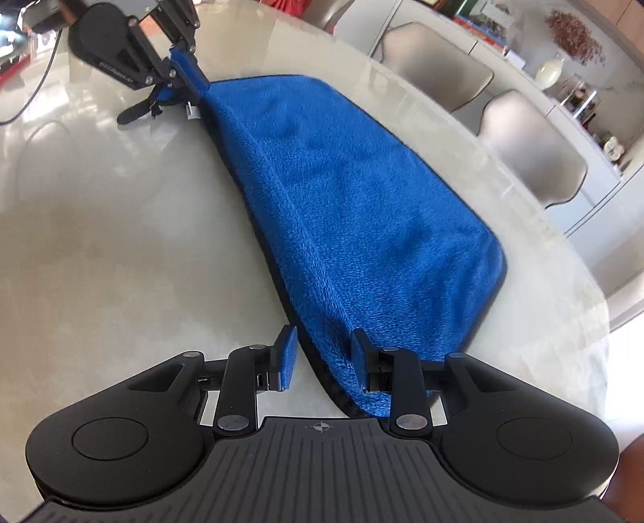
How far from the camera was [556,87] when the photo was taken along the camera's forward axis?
0.840 meters

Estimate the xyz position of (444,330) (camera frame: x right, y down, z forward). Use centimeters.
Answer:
(8.2, 4.4, 19.8)

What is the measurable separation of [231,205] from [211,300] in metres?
0.070

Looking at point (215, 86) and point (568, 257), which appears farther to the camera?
point (568, 257)

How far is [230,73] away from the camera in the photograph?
0.286 meters

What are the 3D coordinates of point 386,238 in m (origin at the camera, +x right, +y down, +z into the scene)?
(0.044, -0.022, 0.221)

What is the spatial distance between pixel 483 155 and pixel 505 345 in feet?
1.146

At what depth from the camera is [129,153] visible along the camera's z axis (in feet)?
0.589

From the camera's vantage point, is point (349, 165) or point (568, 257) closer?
point (349, 165)

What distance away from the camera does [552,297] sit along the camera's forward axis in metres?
0.286

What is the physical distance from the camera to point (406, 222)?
23.9cm

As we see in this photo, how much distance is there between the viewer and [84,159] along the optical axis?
0.160 m

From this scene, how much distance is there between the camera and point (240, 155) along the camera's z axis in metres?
0.194

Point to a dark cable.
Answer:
[40,85]

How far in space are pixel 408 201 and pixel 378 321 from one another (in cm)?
12.6

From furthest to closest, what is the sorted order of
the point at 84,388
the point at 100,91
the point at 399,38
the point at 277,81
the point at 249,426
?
the point at 399,38
the point at 277,81
the point at 100,91
the point at 84,388
the point at 249,426

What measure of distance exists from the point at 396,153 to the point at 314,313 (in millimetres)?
226

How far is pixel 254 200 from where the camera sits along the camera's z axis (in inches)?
7.30

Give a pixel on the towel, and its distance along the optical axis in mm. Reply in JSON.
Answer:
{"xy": [354, 193], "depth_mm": 232}
